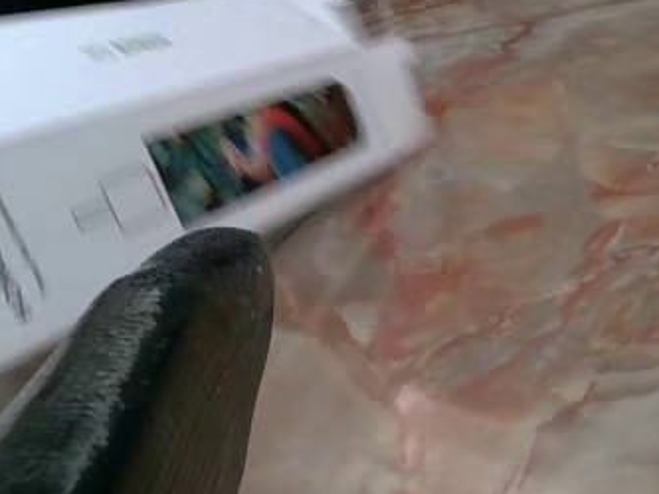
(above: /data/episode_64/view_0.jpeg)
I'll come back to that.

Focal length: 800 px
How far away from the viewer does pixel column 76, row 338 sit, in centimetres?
7.1 cm
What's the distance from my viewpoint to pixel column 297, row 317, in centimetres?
29.1 cm
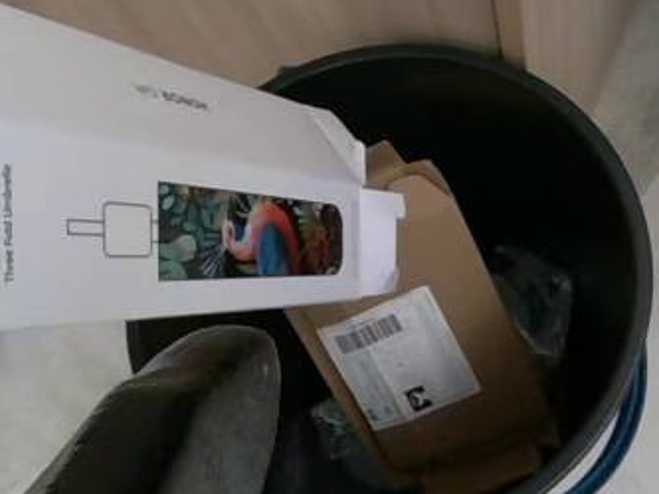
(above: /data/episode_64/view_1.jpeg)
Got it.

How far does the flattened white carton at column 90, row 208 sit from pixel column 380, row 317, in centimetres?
32.3 cm
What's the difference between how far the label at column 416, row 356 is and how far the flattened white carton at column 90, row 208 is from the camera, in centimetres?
30.7 cm
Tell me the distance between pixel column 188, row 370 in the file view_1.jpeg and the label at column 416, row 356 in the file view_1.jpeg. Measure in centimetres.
49.3 cm
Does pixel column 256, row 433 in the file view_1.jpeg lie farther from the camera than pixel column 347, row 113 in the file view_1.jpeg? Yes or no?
no
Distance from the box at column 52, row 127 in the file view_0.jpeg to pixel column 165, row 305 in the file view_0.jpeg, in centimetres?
19.0 cm
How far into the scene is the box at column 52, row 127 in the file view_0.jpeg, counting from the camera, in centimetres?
24.7 cm
